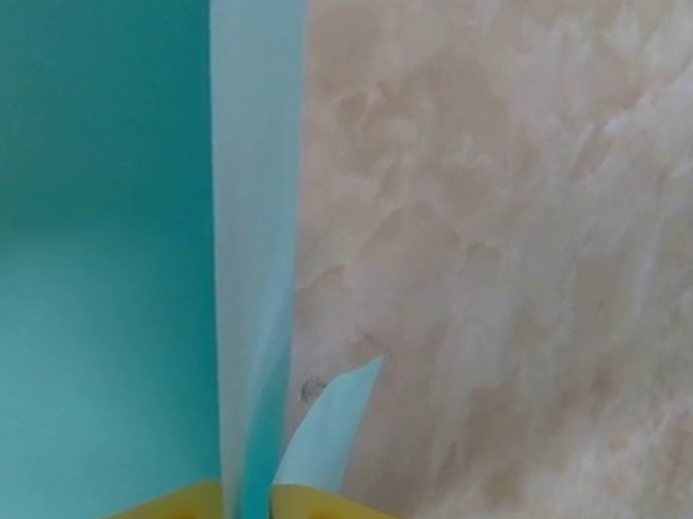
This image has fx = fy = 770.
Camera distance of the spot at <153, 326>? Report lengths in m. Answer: 0.144 m
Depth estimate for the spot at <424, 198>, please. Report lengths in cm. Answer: 20.3 cm
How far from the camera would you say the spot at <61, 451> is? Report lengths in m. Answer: 0.136 m
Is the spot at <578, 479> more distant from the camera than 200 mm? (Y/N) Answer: Y
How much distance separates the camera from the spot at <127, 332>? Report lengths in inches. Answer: 5.5 in
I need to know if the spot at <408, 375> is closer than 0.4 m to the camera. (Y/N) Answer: Y
